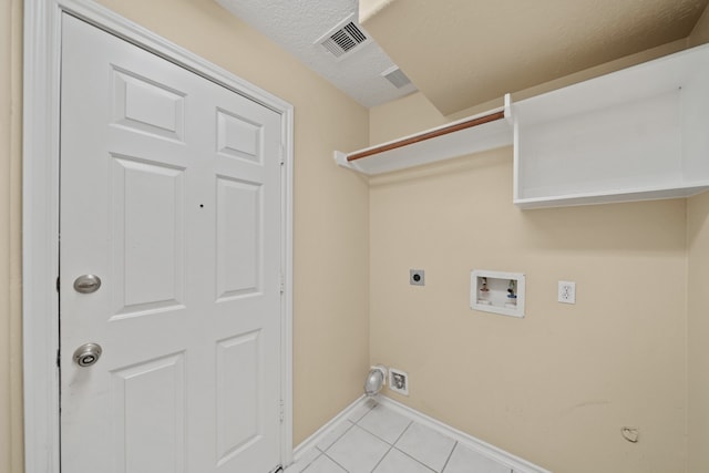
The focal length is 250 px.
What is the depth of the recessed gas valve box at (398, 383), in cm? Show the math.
Edges: (389, 368), (407, 394)
Actual size ≈ 24.4 cm
Apparent size = √((407 − 389)² + (394 − 368)²) = 32 px
Depth = focal length × actual size / apparent size = 250 × 24.4 / 32 = 190.6 cm
